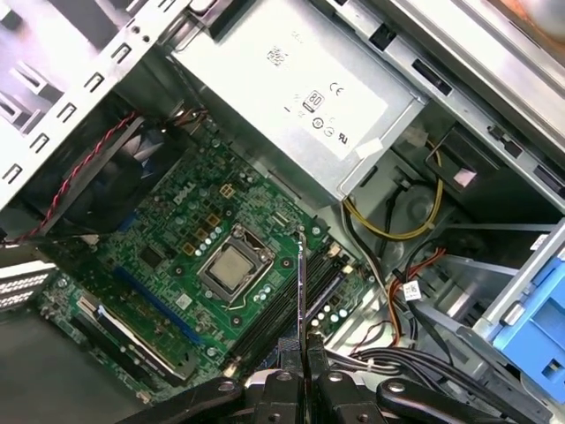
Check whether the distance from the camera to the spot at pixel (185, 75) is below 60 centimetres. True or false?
true
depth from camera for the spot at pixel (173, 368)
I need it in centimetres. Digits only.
27.0
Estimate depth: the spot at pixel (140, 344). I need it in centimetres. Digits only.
27.1
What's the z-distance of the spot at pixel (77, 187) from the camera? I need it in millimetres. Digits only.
201
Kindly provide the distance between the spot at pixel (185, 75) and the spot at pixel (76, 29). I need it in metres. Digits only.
0.209
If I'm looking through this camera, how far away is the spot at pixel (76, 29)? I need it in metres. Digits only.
0.344
